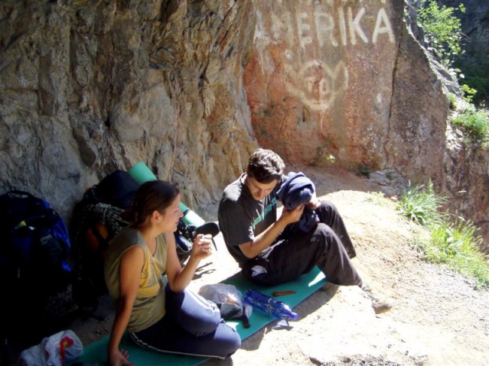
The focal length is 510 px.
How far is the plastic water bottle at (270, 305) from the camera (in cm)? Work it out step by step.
Endpoints: (244, 293), (297, 319)
Real size ≈ 38.0 cm
Apparent size = √((297 − 244)² + (319 − 293)²) = 59 px
Depth = focal length × real size / apparent size = 510 × 38.0 / 59 = 328.5 cm
